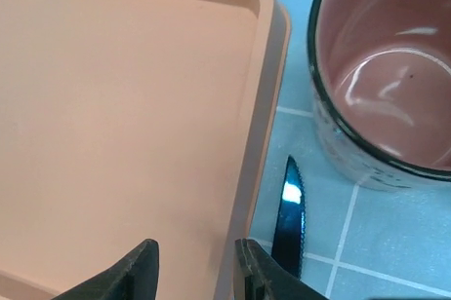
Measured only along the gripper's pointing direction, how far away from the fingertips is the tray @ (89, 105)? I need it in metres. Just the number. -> 0.129
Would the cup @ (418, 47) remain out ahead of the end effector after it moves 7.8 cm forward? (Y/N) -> Y
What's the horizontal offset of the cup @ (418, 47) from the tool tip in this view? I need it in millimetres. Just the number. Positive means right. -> 119
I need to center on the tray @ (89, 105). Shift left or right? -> left
